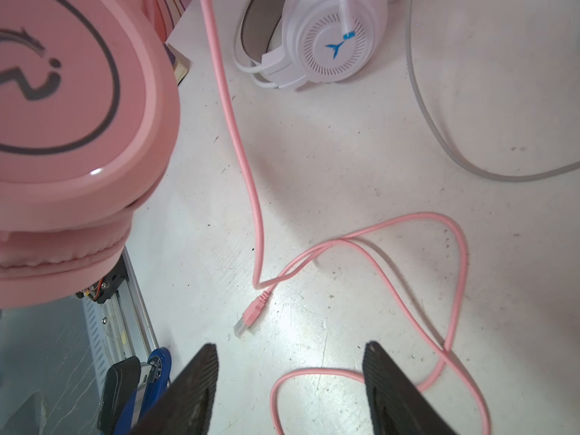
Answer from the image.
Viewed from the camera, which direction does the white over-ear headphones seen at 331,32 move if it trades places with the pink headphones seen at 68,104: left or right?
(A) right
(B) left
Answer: (B) left
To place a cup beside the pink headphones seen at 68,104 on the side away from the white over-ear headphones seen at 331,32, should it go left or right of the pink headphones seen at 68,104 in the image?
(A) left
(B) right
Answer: (A) left
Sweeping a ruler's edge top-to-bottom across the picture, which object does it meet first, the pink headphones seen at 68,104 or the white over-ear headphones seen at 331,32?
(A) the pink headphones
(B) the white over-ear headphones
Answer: (B) the white over-ear headphones
